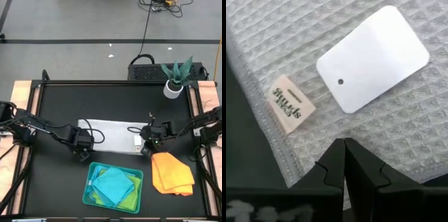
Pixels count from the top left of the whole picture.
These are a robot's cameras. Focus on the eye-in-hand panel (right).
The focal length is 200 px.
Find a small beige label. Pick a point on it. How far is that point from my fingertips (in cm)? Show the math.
Where the fingertips would meet: pixel (342, 145), depth ≈ 10.9 cm
Small beige label: pixel (289, 110), depth ≈ 12.4 cm
Forward = object depth - fingertip depth = 12.4 - 10.9 = 1.5 cm
Right of the fingertips ≈ -3.1 cm
Down from the fingertips ≈ -1.9 cm
Straight-line distance = √(forward² + right² + down²) = √(1.5² + (-3.1)² + (-1.9)²) = 3.9 cm
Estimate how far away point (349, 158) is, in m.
0.09
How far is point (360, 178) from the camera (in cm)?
7.1
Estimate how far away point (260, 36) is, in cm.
13.1
